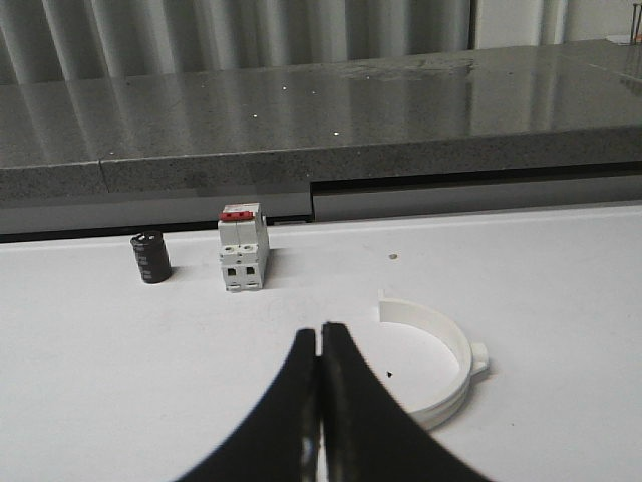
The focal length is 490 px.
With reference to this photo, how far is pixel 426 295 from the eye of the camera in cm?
44.5

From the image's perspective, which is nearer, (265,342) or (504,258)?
(265,342)

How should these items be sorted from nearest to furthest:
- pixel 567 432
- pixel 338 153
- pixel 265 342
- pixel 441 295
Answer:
pixel 567 432
pixel 265 342
pixel 441 295
pixel 338 153

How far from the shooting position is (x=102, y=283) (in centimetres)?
50.4

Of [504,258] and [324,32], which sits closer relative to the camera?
[504,258]

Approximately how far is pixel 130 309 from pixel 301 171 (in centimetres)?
22.9

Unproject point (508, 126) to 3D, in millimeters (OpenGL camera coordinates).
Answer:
(215, 117, -562)

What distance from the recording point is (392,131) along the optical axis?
57.9 centimetres

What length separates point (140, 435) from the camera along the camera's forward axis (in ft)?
1.083

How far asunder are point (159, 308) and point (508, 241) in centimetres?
35.5

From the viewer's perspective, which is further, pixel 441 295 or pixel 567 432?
pixel 441 295

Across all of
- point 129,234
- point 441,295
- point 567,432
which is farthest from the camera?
point 129,234

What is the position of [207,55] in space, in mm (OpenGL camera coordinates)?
(-248, 390, -1116)

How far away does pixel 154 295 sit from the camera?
1.570 feet

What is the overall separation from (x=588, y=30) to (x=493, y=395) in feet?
3.413

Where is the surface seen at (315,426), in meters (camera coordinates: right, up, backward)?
(0.000, -0.029, -0.074)

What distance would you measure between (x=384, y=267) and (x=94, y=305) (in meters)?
0.280

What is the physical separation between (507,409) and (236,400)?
0.183 meters

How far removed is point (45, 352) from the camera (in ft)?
1.359

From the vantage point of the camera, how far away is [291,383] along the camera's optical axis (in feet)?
0.285

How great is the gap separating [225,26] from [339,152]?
660mm

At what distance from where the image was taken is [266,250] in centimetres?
51.1

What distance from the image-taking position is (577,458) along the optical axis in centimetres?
28.9
